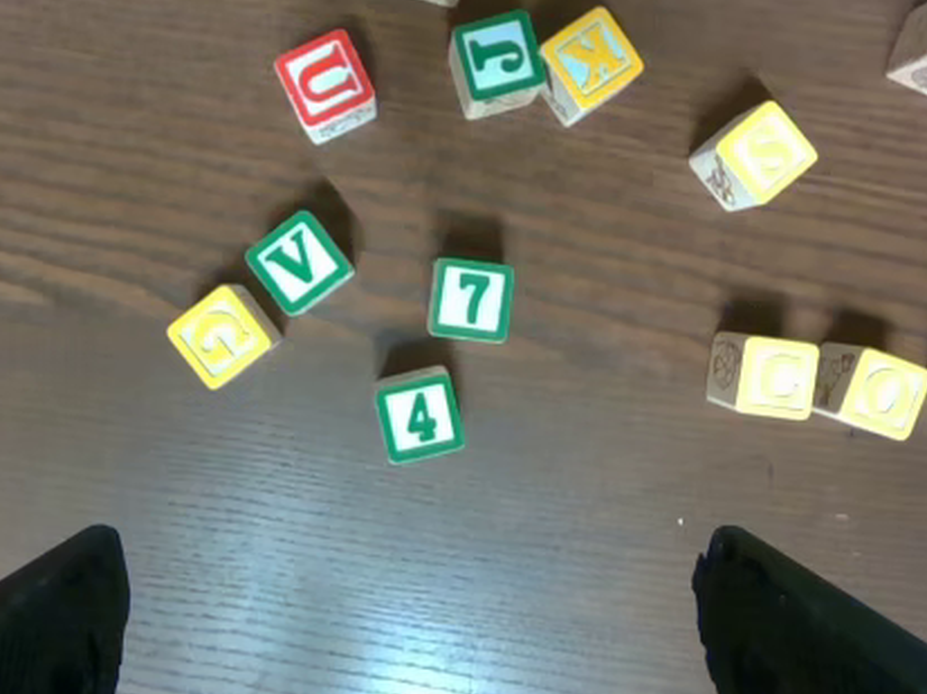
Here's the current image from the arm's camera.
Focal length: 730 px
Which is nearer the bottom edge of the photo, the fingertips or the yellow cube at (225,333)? the fingertips
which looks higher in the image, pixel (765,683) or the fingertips the fingertips
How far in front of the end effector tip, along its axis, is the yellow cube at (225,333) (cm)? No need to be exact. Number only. 18
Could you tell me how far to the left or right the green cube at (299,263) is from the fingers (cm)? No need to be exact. left by 4
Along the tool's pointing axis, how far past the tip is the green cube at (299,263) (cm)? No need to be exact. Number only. 19
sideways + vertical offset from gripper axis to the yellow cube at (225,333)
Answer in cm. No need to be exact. left by 7; down by 6
